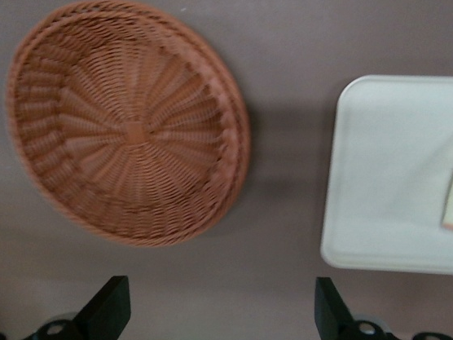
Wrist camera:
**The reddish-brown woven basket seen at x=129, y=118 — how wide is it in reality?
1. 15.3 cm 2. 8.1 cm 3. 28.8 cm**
3

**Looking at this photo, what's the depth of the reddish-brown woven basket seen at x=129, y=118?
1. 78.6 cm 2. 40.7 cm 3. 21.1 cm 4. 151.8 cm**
2

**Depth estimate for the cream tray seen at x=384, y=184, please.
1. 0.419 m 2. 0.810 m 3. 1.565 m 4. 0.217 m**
1

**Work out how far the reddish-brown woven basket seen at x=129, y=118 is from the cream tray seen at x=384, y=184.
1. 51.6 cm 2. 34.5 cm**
2

